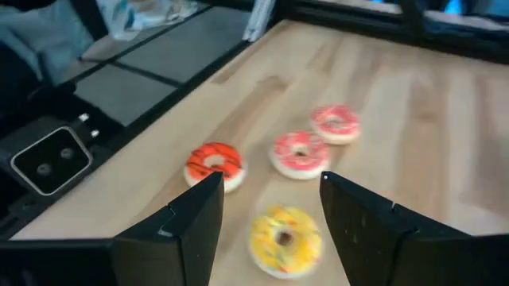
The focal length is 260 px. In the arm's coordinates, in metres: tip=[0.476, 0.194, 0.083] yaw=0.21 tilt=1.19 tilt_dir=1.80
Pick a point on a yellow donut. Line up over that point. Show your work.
Yellow donut: at (287, 237)
Spot straight below the gripper: (274, 259)
Offset right in the picture ≈ 0.009 m
Offset up in the picture ≈ 0.015 m
Picture right, in the arm's axes = (cos(yaw), sin(yaw)) = (cos(0.21), sin(0.21)) = (0.978, 0.208)
Picture up, in the arm's axes = (-sin(yaw), cos(yaw)) = (-0.208, 0.978)
Move = offset right · picture right + offset up · picture up = 0.009 · (0.978, 0.208) + 0.015 · (-0.208, 0.978) = (0.006, 0.017) m
Target = tip + move = (0.476, 0.194) + (0.006, 0.017) = (0.482, 0.211) m
Distance to move = √(0.006² + 0.017²) = 0.018 m
Already lined up (within 0.02 m)? 0.018 < 0.02, so yes
